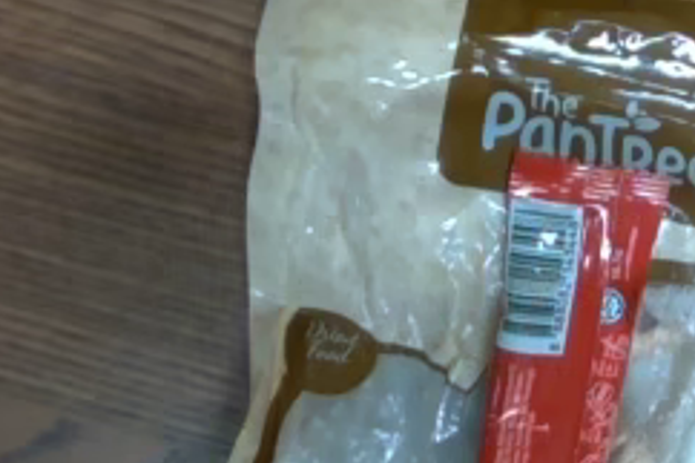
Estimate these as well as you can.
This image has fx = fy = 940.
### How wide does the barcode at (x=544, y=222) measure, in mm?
14 mm

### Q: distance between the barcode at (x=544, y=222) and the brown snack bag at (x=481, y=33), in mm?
43 mm

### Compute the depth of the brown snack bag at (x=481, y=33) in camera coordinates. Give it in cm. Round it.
20 cm

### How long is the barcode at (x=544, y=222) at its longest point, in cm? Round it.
3 cm

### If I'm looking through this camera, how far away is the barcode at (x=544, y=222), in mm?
195 mm

